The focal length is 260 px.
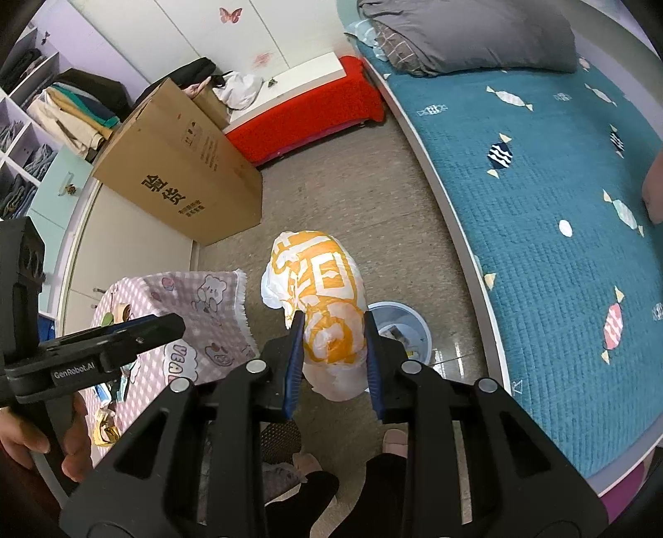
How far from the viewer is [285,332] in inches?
39.70

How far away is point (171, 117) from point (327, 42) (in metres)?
0.922

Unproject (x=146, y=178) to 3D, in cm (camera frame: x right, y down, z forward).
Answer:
(-79.6, -32.8, 83.8)

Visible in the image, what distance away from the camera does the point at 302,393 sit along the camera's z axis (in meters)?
0.884

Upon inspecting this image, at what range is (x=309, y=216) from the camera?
1192 millimetres

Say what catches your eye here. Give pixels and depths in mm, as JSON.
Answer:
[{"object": "bin", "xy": [417, 327], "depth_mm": 642}, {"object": "orange-and-white plastic bag", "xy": [319, 282], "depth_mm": 131}]

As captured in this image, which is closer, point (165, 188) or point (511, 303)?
point (511, 303)

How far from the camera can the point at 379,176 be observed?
1.138 metres

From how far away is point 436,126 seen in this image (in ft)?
2.001

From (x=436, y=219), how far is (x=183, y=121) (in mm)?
1117

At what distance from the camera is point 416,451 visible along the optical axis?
0.044 metres

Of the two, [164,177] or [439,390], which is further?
[164,177]

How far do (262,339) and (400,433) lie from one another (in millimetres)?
681

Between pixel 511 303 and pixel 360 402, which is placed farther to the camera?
pixel 360 402

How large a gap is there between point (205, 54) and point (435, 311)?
5.544ft

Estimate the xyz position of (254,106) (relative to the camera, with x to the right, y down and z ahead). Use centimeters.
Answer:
(-39.8, -75.3, 108.6)

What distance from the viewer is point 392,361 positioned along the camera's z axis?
0.084 m

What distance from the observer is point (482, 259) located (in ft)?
1.490
